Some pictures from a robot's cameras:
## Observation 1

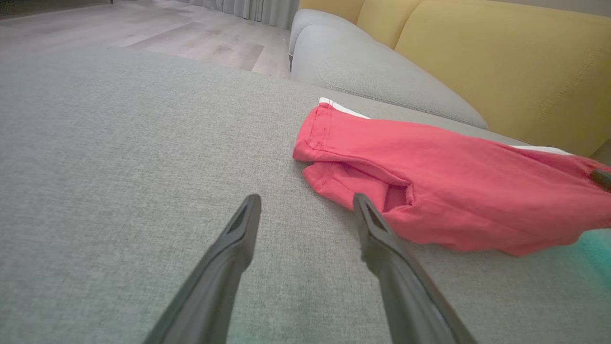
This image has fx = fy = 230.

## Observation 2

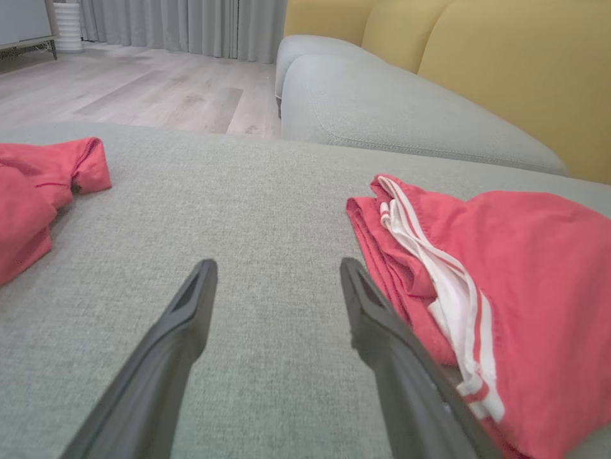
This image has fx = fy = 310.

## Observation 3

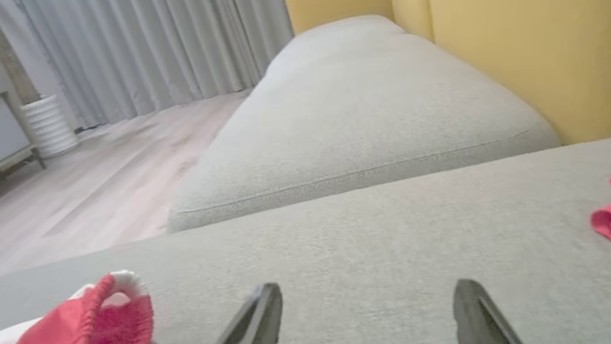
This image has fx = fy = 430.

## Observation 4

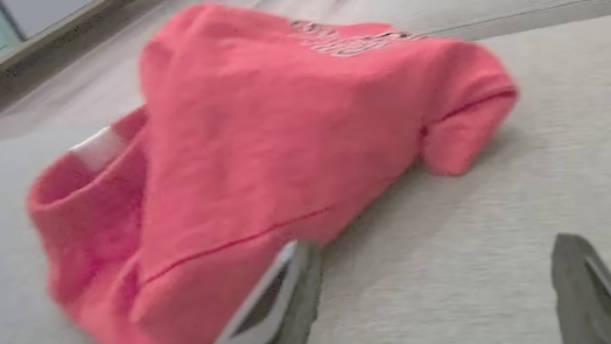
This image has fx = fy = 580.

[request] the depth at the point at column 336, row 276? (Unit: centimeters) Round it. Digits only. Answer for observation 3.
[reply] 26
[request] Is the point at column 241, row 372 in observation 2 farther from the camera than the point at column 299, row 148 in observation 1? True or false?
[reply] false
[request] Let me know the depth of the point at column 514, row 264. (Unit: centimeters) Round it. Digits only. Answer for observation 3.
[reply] 22
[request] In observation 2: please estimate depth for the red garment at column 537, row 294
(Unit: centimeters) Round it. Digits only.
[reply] 18
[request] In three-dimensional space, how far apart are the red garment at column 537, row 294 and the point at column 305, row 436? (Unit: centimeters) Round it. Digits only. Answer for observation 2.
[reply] 15
